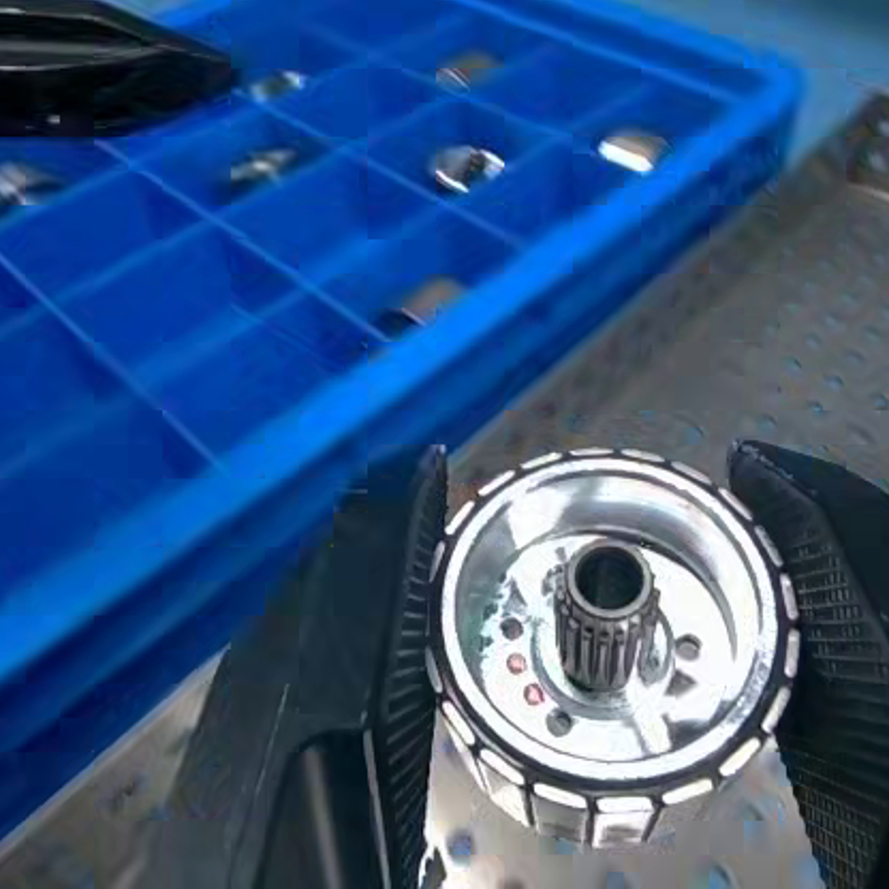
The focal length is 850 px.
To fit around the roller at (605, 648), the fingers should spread 0.035 meters.
